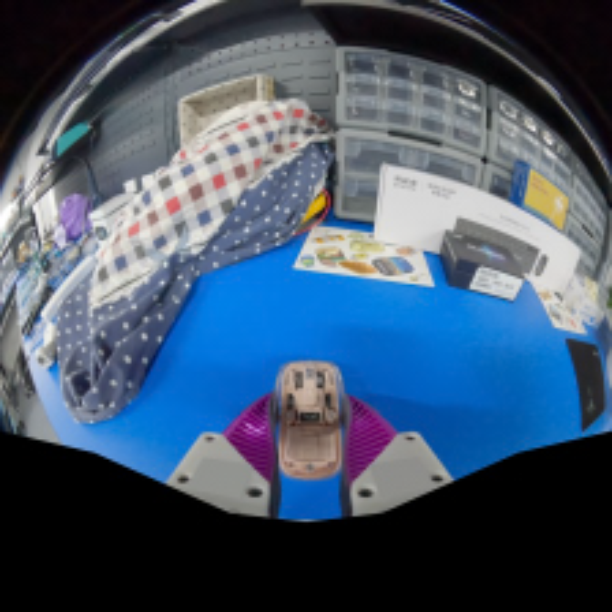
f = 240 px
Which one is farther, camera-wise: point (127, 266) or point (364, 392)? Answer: point (127, 266)
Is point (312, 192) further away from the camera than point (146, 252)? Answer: yep
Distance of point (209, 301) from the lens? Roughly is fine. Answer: approx. 306 mm
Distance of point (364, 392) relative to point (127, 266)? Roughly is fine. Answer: approx. 342 mm
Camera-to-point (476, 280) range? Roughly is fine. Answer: approx. 294 mm
